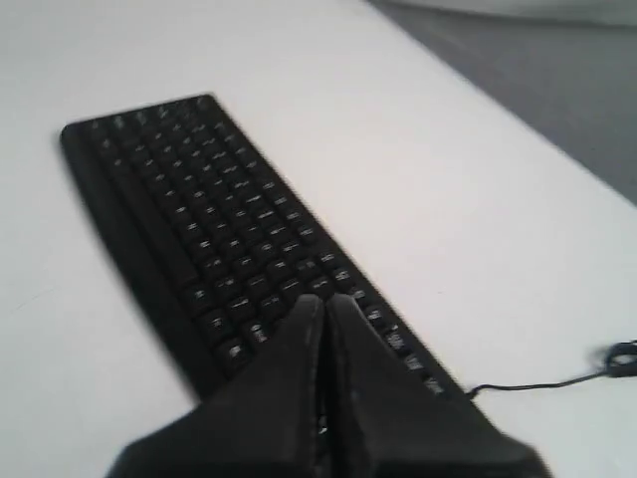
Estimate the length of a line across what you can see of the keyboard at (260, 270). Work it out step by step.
Physical size ~ 14.9 cm
Edges: (168, 348), (318, 222)
Apparent size = sqrt((318 - 168)**2 + (348 - 222)**2) = 196 px
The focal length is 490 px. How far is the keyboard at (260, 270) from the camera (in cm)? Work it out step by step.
Depth = focal length * physical size / apparent size = 490 * 14.9 / 196 = 37.2 cm
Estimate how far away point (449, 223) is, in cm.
46.8
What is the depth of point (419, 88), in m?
0.625
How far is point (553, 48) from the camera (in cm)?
97.7
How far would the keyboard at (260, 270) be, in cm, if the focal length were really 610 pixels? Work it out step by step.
Depth = focal length * physical size / apparent size = 610 * 14.9 / 196 = 46.4 cm
